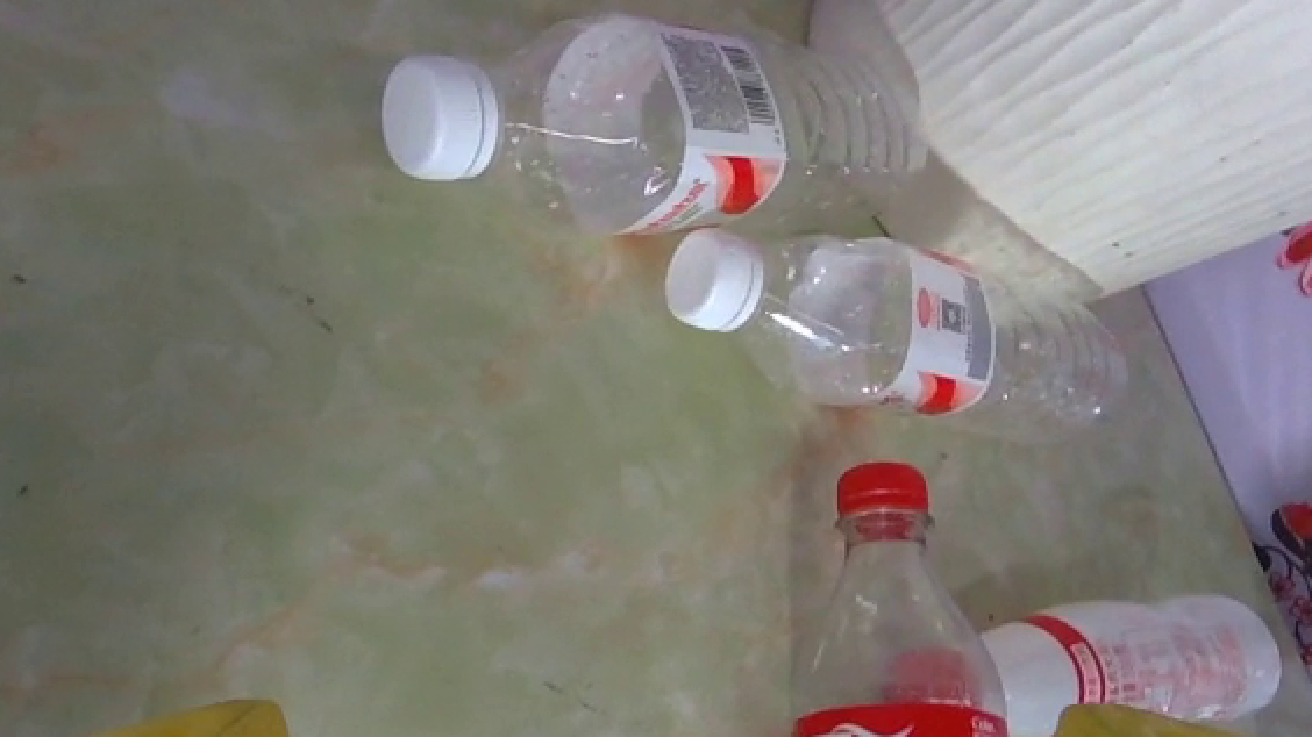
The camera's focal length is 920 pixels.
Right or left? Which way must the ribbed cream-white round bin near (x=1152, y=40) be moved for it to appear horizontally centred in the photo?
Left
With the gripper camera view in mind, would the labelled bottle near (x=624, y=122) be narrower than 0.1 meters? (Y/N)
Y
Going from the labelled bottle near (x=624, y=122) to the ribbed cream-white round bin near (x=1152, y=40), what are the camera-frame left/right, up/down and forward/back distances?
0.192 meters right / 0.053 meters up / 0.071 meters forward
